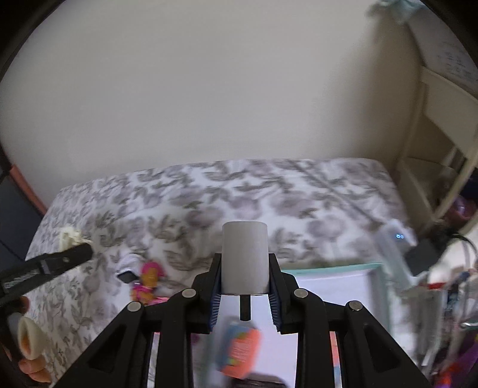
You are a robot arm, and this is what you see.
Query: Measured side to side, is the pale grey cylinder at (245, 239) larger than 5 centimeters? Return a boolean.
Result: false
Query: In this picture, how far from the camera is the orange packet at (242, 349) (cm)? Round it.
Result: 17
Query: Estimate the distance between the camera and the pale grey cylinder at (245, 239). (in cm) Round it.
Result: 10
